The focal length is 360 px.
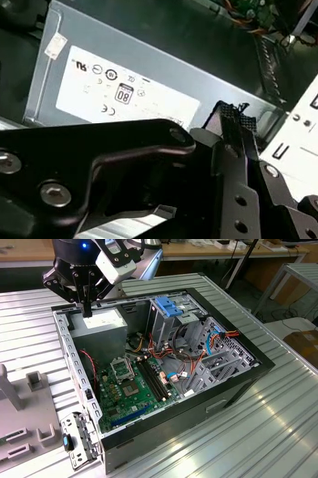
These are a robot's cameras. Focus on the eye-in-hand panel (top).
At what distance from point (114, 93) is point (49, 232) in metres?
0.152

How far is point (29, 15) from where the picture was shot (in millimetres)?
359

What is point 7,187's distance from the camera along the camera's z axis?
0.071 metres

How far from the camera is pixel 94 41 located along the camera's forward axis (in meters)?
0.204

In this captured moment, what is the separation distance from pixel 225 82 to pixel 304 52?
80 millimetres

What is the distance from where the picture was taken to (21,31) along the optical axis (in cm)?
36.5

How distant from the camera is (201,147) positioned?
0.405ft

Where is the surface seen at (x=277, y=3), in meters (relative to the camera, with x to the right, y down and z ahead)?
(0.079, -0.078, 0.239)

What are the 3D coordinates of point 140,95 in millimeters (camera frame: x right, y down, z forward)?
(-10, -14, 215)

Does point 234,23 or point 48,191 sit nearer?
point 48,191

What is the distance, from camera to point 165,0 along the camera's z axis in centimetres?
28.4

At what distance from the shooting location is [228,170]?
0.107 meters

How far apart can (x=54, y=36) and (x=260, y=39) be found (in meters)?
0.182

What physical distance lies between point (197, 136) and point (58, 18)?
11.2 cm

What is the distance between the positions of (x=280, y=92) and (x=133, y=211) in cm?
15.4

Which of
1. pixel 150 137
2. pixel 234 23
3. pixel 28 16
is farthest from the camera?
pixel 28 16

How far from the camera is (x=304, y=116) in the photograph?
7.37 inches

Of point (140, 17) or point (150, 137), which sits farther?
point (140, 17)

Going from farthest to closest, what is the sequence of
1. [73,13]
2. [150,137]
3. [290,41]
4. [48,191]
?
[290,41]
[73,13]
[150,137]
[48,191]

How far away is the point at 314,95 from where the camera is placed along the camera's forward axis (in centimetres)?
18.0

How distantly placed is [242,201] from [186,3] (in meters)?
0.239

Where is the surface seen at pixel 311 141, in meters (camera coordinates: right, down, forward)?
(0.170, 0.024, 0.384)

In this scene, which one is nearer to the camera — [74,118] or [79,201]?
[79,201]
